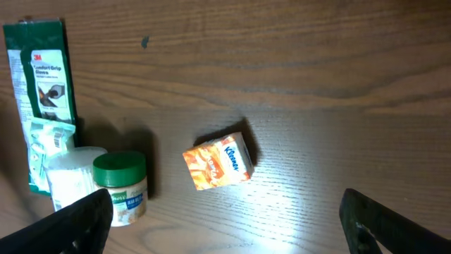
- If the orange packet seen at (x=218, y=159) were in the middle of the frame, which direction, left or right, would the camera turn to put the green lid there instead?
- Left
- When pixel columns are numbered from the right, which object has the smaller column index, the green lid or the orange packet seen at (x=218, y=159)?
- The orange packet
